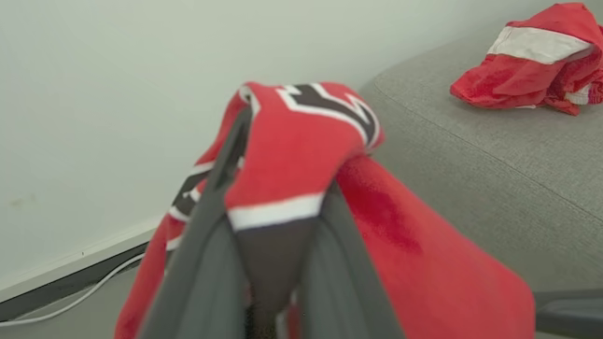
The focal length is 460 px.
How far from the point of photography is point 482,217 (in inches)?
19.42

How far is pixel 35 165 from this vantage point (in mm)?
546

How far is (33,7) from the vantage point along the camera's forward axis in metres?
0.45

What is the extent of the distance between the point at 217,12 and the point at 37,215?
36.2 centimetres

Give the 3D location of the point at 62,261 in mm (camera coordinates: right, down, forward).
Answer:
(-342, 132, 644)

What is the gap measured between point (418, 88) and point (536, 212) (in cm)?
20.1

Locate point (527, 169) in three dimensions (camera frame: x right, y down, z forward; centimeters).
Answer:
(21.7, -0.2, 46.6)

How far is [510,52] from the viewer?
1.590 feet

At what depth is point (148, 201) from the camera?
685 mm

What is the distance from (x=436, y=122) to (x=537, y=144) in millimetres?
103

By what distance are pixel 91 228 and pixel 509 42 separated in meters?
0.59

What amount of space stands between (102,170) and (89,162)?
0.082 feet

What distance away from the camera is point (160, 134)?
63.3cm

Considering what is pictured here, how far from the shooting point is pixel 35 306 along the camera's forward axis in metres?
0.64

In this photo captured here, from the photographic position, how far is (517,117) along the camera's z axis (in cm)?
50.7

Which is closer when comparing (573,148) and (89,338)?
(573,148)

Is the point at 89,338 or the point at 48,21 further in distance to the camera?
the point at 89,338

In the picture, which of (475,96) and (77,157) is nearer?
(475,96)

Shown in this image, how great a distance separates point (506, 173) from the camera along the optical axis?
476mm

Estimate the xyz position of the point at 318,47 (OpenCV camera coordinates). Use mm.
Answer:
(29, -196, 721)

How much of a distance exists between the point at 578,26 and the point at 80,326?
0.69 meters
